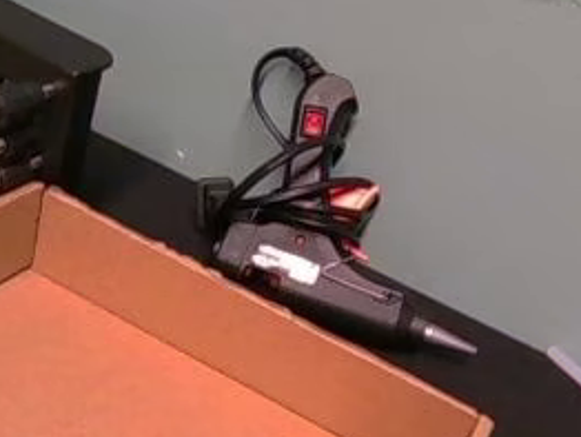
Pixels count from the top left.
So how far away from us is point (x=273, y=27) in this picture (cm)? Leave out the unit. 42.6
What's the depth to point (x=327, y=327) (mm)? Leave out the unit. 399
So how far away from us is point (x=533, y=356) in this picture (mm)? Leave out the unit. 417
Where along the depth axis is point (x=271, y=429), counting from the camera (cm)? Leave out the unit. 33.3
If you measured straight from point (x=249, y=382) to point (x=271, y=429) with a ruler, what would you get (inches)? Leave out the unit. 0.9
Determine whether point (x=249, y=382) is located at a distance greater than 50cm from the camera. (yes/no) no
